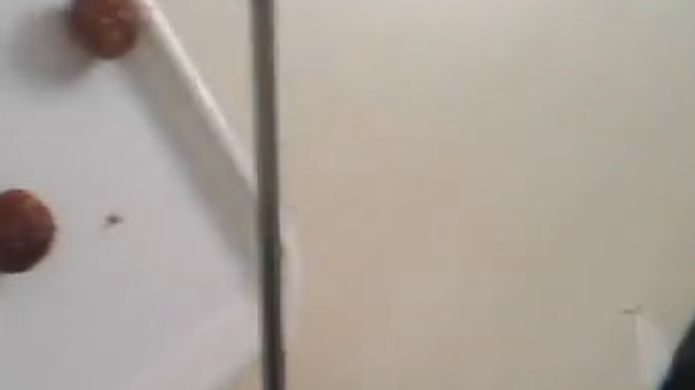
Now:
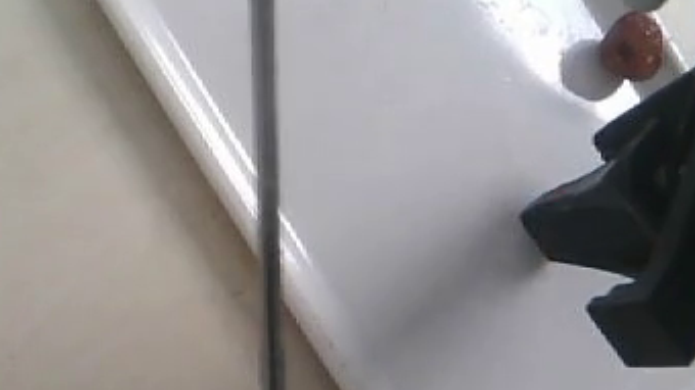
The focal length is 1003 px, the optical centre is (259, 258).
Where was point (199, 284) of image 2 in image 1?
out of view
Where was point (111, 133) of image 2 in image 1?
out of view
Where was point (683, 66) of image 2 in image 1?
[174, 34]
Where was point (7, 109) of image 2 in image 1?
out of view
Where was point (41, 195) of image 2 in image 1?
out of view
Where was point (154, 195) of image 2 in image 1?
out of view
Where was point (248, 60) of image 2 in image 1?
out of view
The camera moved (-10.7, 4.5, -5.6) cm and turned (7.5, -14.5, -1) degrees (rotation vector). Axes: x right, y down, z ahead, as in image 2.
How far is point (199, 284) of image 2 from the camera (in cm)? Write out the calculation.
Match in image 1: out of view, so can't triangulate
Depth ≈ 32.1 cm
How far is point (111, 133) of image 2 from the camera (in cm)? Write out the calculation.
Match in image 1: out of view, so can't triangulate
Depth ≈ 32.0 cm
